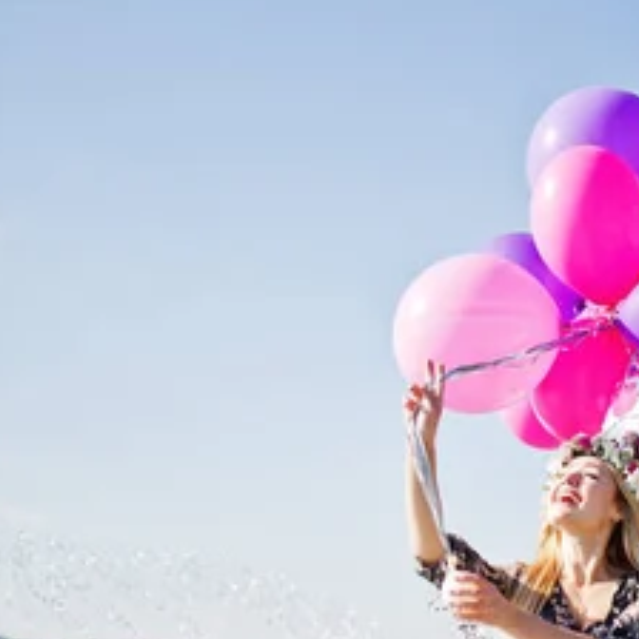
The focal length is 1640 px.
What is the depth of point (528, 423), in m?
5.012
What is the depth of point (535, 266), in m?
4.879
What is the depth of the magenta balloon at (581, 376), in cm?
475.4
